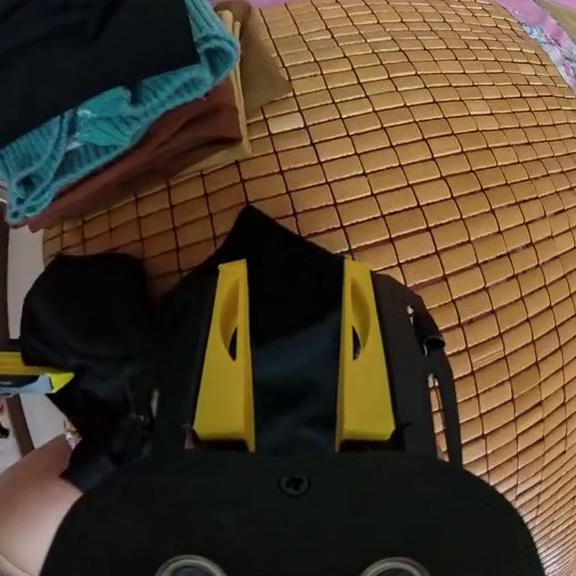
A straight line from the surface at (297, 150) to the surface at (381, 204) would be 3.5 inches long.
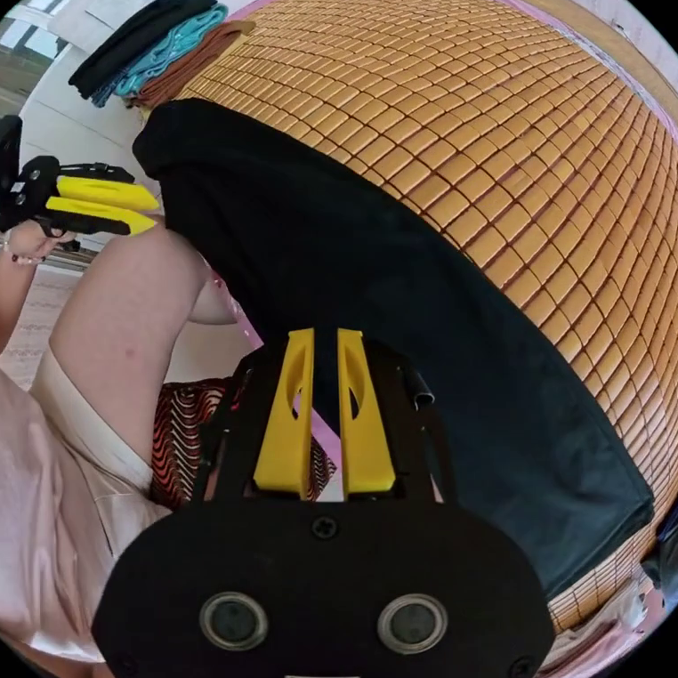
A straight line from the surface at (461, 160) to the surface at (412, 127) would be 2.9 inches long.
